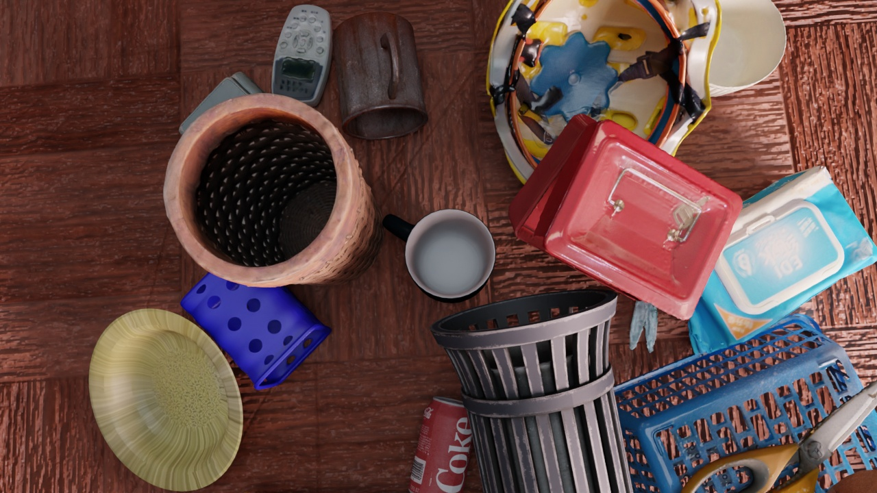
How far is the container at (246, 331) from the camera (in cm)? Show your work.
Edges: (207, 273), (299, 365)
True size ≈ 13.0 cm
Size in the image = √((299 − 207)² + (365 − 273)²) = 130 px
Focal length ≈ 630 px
Depth = focal length × true size ÷ size in the image = 630 × 13.0 ÷ 130 = 63.0 cm
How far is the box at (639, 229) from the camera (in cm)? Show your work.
Edges: (535, 168), (715, 265)
True size ≈ 18.6 cm
Size in the image = √((715 − 535)² + (265 − 168)²) = 204 px
Depth = focal length × true size ÷ size in the image = 630 × 18.6 ÷ 204 = 57.4 cm
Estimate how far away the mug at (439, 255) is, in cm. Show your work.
Edges: (384, 227), (487, 227)
True size ≈ 10.3 cm
Size in the image = 487 − 384 = 103 px
Depth = focal length × true size ÷ size in the image = 630 × 10.3 ÷ 103 = 63.0 cm
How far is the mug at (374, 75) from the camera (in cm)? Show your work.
Edges: (378, 11), (378, 140)
True size ≈ 13.1 cm
Size in the image = 140 − 11 = 129 px
Depth = focal length × true size ÷ size in the image = 630 × 13.1 ÷ 129 = 64.0 cm
